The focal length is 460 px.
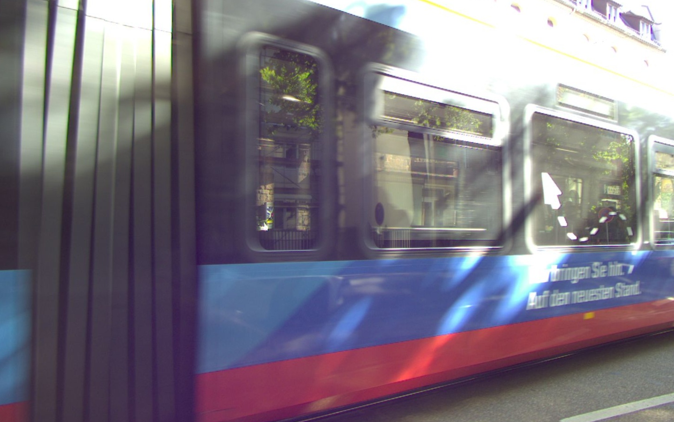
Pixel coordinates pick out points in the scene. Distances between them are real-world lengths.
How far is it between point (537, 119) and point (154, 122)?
3387 millimetres

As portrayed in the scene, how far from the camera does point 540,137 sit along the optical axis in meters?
4.25

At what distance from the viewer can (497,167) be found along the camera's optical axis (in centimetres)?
749

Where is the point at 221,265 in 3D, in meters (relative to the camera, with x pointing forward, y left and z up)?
(2.75, 0.70, -0.32)

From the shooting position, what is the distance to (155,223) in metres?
2.30

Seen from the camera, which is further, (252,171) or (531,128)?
(531,128)

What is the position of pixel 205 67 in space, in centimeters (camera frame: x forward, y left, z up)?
(263, 75, 79)

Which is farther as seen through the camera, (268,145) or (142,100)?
(268,145)

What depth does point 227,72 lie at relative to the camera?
8.73ft

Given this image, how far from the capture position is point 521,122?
4.24 m

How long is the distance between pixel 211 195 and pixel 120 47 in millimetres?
871

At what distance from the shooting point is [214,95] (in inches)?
106

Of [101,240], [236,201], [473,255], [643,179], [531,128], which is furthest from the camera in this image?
[643,179]

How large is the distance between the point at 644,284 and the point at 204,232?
518cm

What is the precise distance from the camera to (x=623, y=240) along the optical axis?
16.4 feet

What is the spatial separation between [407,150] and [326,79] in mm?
789

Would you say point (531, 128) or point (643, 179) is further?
point (643, 179)

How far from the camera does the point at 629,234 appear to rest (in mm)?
5465

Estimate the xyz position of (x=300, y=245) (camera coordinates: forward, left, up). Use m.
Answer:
(2.90, 0.23, -0.21)

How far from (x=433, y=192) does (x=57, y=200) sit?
2871 millimetres

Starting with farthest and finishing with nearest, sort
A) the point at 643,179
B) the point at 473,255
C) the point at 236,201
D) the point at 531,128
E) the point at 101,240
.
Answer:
the point at 643,179 → the point at 531,128 → the point at 473,255 → the point at 236,201 → the point at 101,240

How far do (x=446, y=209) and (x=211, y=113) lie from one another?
2.35 metres

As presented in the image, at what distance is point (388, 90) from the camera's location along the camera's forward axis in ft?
10.8
